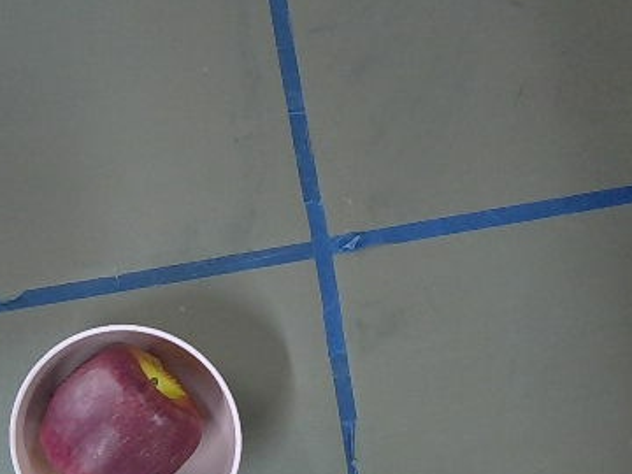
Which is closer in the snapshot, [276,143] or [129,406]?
[129,406]

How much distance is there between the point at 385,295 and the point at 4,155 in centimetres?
22.9

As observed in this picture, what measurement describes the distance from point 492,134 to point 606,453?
19.4 cm

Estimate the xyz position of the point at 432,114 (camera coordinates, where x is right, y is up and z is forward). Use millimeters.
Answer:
(64, 67, 461)

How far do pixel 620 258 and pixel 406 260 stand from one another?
0.120 metres

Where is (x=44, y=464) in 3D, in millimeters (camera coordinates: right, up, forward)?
(-145, -122, 423)

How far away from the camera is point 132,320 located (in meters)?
0.461

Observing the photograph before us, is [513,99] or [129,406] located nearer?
[129,406]

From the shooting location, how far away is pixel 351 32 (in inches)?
18.10

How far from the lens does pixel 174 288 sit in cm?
46.1

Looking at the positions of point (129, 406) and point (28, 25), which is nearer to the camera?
point (129, 406)

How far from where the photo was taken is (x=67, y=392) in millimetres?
412

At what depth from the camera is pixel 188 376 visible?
1.449 ft

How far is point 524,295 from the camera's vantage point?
1.520 feet

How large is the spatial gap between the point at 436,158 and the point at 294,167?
79mm

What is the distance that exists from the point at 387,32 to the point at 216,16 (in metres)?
0.094

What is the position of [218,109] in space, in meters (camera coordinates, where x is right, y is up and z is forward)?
(-0.054, 0.070, 0.459)

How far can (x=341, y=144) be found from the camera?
46.0 centimetres

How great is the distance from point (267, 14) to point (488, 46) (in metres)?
0.123

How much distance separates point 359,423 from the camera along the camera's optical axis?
1.521ft

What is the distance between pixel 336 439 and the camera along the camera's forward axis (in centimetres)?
46.4
